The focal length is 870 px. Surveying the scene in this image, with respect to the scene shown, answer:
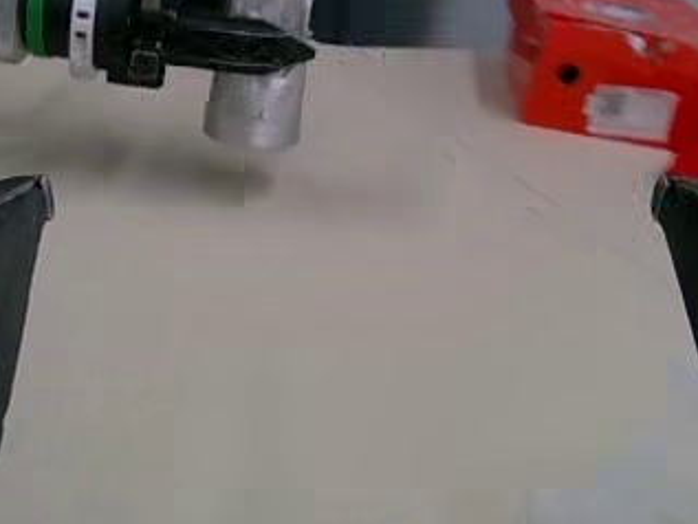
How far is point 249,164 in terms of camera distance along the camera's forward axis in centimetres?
50.4

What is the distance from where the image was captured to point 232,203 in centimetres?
45.3

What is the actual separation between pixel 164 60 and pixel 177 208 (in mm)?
76

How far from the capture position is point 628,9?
73.6cm

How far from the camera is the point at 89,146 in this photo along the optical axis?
480mm

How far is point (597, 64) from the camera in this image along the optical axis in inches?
25.85

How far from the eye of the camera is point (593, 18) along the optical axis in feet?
2.278

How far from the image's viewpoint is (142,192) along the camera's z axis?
443 mm

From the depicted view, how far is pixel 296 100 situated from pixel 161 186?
0.085 meters

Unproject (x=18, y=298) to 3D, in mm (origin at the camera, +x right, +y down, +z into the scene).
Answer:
(-35, 4, 91)

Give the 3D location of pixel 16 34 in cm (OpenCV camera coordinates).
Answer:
(-15.7, -10.8, 39.4)

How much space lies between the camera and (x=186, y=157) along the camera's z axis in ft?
1.618

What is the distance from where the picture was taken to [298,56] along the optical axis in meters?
0.426

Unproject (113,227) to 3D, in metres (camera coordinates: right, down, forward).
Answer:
(-0.111, -0.017, 0.406)
